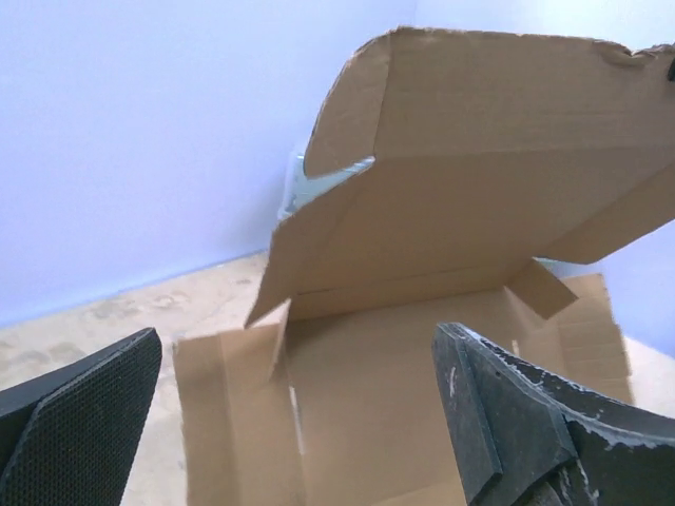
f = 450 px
far object the surface at [157, 280] vs the surface at [319, 224]: surface at [157, 280]
far object the surface at [216, 214] vs the surface at [219, 49]: surface at [216, 214]
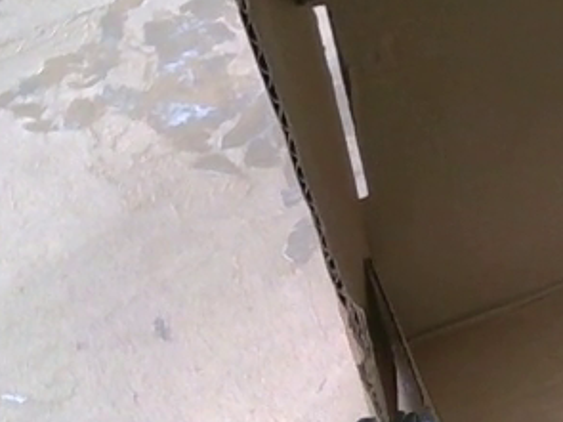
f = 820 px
far object the surface at [411, 241] vs the surface at [373, 90]: surface at [411, 241]
